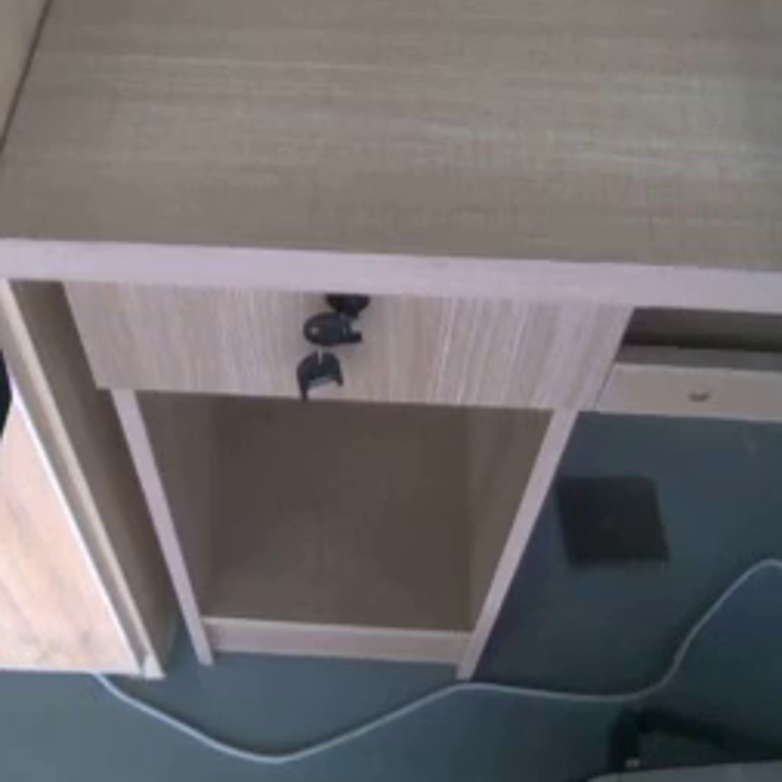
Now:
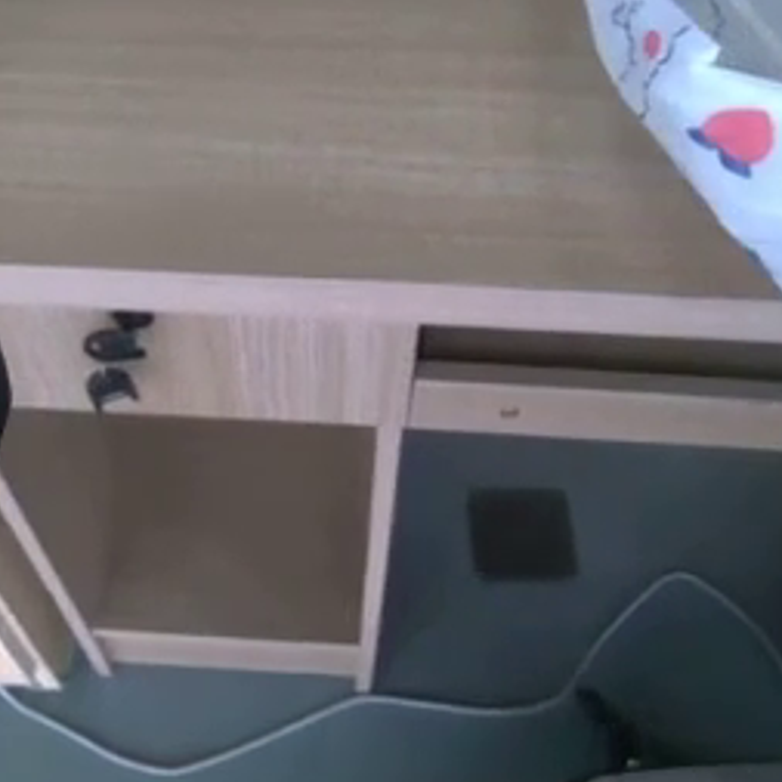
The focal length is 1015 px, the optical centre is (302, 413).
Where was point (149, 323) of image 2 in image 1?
[366, 306]
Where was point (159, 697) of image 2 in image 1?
[262, 684]
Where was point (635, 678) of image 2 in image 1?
[736, 664]
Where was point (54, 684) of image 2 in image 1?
[157, 673]
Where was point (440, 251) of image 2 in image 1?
[672, 236]
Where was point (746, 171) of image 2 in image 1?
out of view
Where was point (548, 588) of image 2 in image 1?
[642, 575]
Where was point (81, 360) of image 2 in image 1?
[293, 344]
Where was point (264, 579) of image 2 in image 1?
[373, 567]
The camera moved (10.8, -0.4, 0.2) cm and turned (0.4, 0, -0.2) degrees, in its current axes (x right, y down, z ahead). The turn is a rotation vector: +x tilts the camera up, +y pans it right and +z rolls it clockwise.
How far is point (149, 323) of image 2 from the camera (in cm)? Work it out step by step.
In image 1: (366, 306)
Lens distortion: small
With the camera's turn undone = (366, 306) rotated by (-0.4, 0, 0.2) degrees = (366, 313)
Parallax in x = 366 − 149 = 217 px
Pixels from centre = 366 − 302 = 64 px
Depth = (focal length × move right − pixels from centre × move ahead) / parallax = (1015 × 10.8 − 64 × 0.2) / 217 = (10962 − 12.8) / 217 = 10949.2 / 217 = 50.5 cm
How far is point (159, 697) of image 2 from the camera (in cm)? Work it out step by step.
In image 1: (262, 684)
Lens distortion: small
With the camera's turn undone = (262, 684) rotated by (-0.4, 0, 0.2) degrees = (261, 691)
Parallax in x = 261 − 159 = 102 px
Pixels from centre = 261 − 302 = -41 px
Depth = (focal length × move right − pixels from centre × move ahead) / parallax = (1015 × 10.8 − (-41) × 0.2) / 102 = (10962 − (-8.2)) / 102 = 10970.2 / 102 = 107.6 cm
